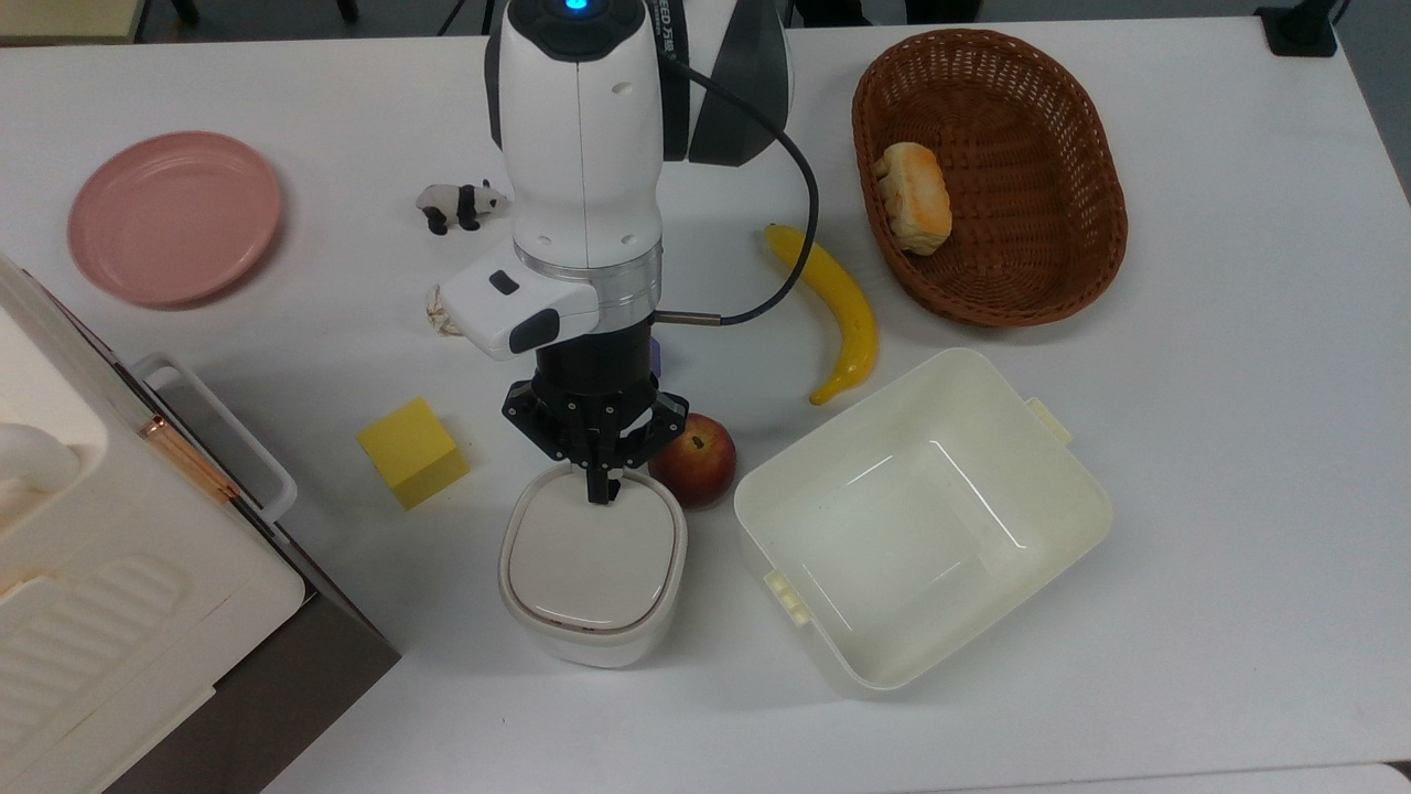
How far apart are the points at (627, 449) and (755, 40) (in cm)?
28.4
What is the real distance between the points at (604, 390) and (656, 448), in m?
0.077
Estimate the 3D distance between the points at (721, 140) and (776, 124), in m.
0.037
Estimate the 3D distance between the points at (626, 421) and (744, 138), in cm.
20.1
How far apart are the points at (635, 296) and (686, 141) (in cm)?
10.3
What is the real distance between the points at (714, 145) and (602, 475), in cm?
24.6
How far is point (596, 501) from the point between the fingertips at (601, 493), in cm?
1.1
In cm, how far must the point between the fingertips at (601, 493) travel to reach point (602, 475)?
3.4
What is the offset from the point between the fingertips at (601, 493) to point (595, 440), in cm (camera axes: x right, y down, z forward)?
-0.1, -4.0, -2.6
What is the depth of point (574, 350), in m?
0.589
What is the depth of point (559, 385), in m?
0.615
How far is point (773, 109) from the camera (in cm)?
58.6
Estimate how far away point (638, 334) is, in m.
0.599
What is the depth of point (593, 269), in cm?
54.2
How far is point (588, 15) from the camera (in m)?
0.480
